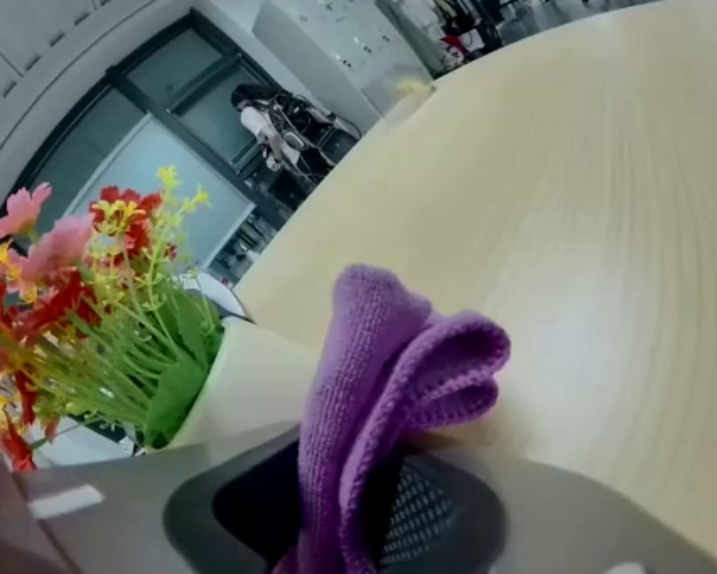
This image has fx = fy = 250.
1. What's the distance to the surface at (400, 335) from the camera position (millimeters)?
79
2. In the actual world, the surface at (400, 335) is how far from the folded purple cloth seen at (385, 370) (millimeters)?
12
3. camera to the folded purple cloth seen at (385, 370) distance pls
(Unit: millimeters)
77
4. Tell me the distance from the viewpoint to the surface at (356, 480). (Unit: millimeters)
69
5. How far away does the surface at (476, 348) sit from the point where this was shot (millimeters)?
85
6. Under 50 mm from the camera, the surface at (476, 355)? Answer yes or no.
no
7. How far would I have to move to get from the surface at (356, 480) to the surface at (363, 443) in a straight line (millimeters)?
14
8. what's the real distance the surface at (476, 348) to the surface at (373, 395)
(Unit: millimeters)
41
